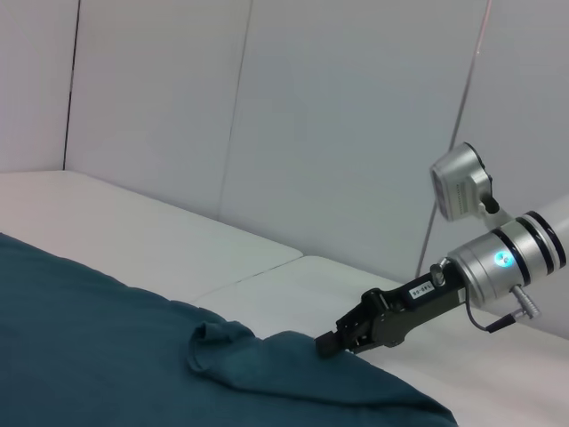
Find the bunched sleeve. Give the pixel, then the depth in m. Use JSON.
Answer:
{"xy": [217, 342], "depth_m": 0.514}

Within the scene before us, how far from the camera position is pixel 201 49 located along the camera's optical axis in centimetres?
97.7

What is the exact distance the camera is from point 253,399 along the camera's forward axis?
1.484ft

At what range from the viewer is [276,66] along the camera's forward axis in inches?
35.86

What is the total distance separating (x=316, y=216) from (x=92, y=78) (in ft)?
1.809

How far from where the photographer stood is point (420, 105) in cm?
80.8

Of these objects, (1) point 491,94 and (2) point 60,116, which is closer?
(1) point 491,94

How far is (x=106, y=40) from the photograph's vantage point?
3.523ft

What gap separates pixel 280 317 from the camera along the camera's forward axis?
63.8cm

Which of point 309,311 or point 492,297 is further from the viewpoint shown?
point 309,311

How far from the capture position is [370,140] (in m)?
0.852

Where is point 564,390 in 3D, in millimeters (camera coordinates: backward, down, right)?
(-586, 187, 306)

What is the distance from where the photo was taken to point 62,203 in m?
0.920

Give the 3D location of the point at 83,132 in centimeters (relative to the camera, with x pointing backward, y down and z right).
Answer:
(-113.2, -17.7, -40.6)

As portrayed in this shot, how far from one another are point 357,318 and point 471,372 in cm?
16.9

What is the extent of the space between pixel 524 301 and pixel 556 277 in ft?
1.033

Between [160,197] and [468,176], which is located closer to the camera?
[468,176]

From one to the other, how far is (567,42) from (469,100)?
0.137m
